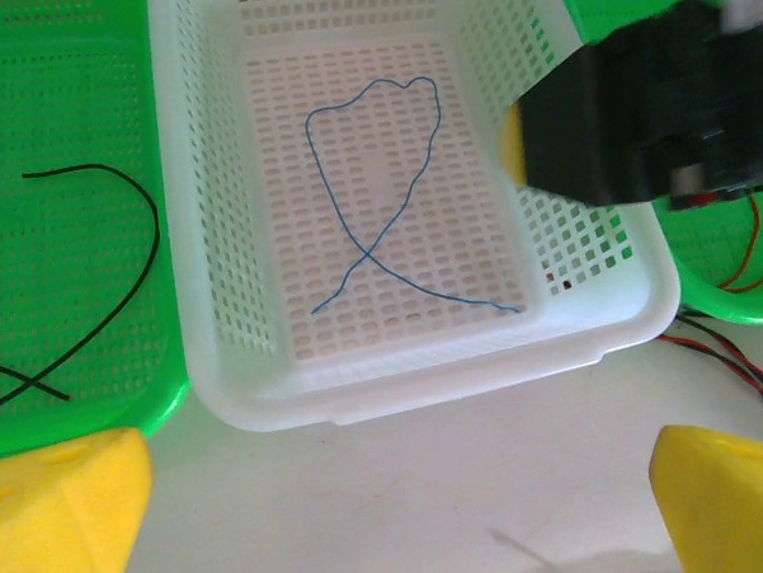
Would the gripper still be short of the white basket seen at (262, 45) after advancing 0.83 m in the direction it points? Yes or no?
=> No.
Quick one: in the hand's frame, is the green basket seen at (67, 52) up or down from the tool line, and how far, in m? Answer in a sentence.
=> The up/down move of the end effector in its own frame that lines it up with the green basket seen at (67, 52) is 0.055 m up.
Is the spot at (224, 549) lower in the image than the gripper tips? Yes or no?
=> Yes.
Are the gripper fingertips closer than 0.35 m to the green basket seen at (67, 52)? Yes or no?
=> No.
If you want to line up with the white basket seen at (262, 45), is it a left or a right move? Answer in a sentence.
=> The white basket seen at (262, 45) is positioned to the gripper's left.
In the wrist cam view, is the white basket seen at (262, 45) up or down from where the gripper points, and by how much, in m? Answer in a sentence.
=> In the eye-in-hand camera, the up/down gap between the gripper's aim and the white basket seen at (262, 45) is 0.060 m up.
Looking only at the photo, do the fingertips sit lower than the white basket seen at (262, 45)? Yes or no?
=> Yes.
